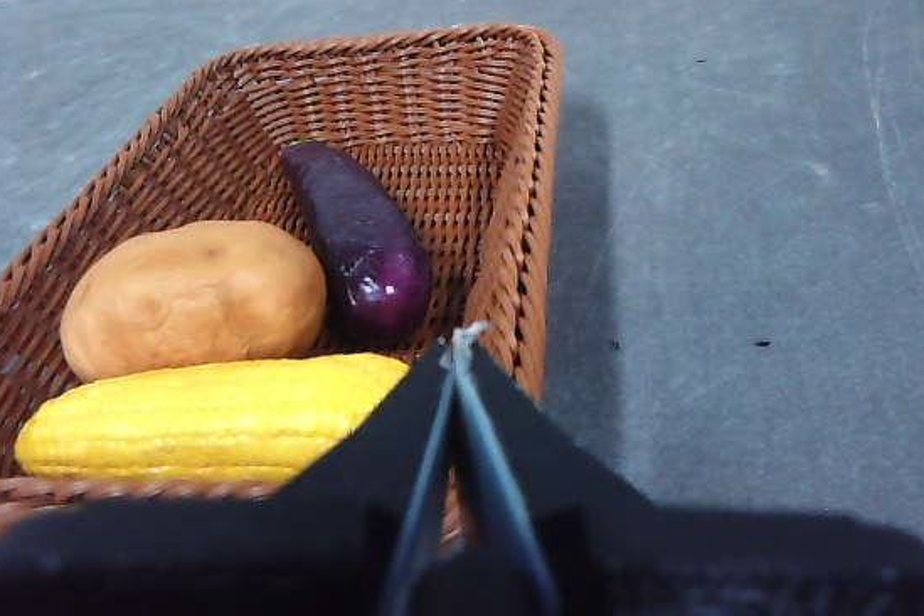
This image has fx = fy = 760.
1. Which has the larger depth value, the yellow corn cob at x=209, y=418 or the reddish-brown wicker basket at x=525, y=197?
reddish-brown wicker basket
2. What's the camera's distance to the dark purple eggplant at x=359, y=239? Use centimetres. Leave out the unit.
27.9
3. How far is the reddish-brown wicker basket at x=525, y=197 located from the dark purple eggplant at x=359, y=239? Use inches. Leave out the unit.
2.5
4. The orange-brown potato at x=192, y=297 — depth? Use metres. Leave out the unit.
0.245
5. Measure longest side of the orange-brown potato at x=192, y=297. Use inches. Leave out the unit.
3.5
